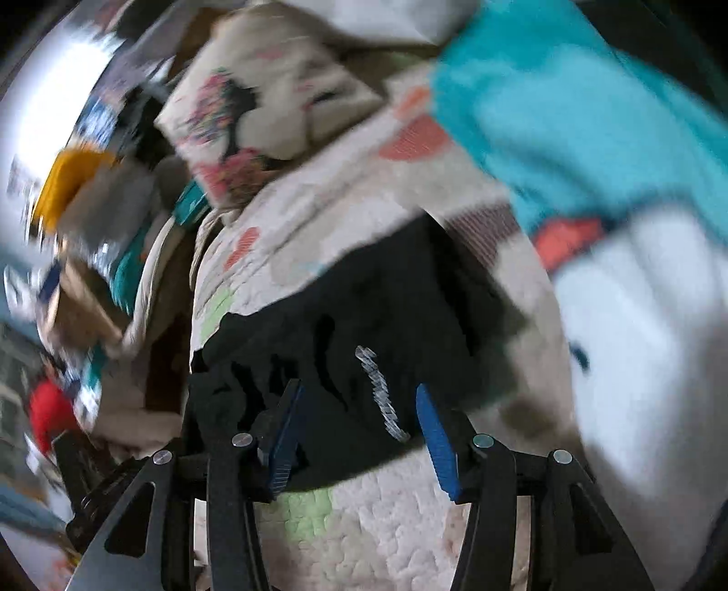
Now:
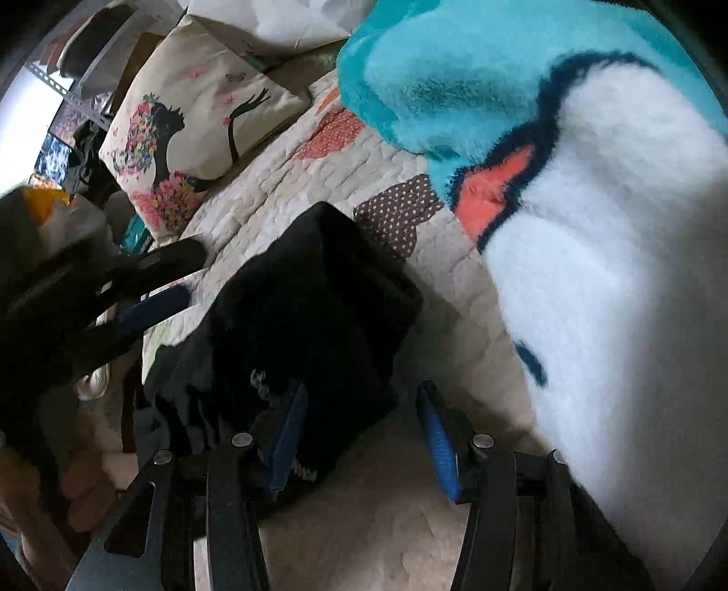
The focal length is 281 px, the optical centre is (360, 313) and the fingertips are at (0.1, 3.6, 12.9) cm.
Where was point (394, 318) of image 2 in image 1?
[476, 319]
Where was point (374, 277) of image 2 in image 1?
[465, 284]
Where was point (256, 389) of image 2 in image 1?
[361, 363]
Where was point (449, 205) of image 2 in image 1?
[528, 233]
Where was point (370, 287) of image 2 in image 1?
[459, 293]
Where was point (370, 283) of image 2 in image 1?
[459, 289]
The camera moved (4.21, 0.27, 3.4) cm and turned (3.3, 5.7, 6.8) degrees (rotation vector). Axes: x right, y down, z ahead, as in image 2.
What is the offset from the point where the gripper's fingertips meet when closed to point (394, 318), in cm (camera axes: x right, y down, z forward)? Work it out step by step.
Match in image 1: (476, 319)
Lens distortion: too large to triangulate
Depth by eye ≈ 13.4 cm
Right of the camera = (x − centre x) × depth / focal length = (394 − 360) × 13.4 / 281 = 1.6 cm
Down from the camera = (y − centre y) × depth / focal length = (318 − 313) × 13.4 / 281 = 0.2 cm
Offset = (right, down, depth) − fingertips = (1.6, 0.2, 13.4) − (0.1, 3.6, 12.9) = (1.5, -3.4, 0.5) cm
Between the fingers? no
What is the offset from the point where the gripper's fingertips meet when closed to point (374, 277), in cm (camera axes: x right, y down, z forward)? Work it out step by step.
Match in image 1: (465, 284)
Lens distortion: too large to triangulate
Depth by eye ≈ 14.0 cm
Right of the camera = (x − centre x) × depth / focal length = (374 − 360) × 14.0 / 281 = 0.7 cm
Down from the camera = (y − centre y) × depth / focal length = (277 − 313) × 14.0 / 281 = -1.8 cm
Offset = (right, down, depth) − fingertips = (0.7, -1.8, 14.0) − (0.1, 3.6, 12.9) = (0.6, -5.4, 1.1) cm
Between the fingers? no
